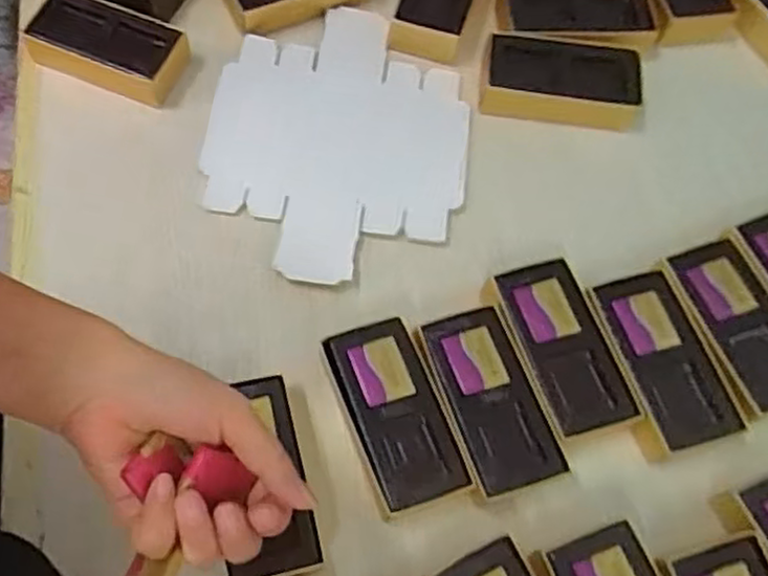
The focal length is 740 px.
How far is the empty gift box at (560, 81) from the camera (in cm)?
56.0
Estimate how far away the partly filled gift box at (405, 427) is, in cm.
45.5
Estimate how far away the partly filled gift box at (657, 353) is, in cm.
47.1
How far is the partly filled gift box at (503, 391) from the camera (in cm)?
46.3
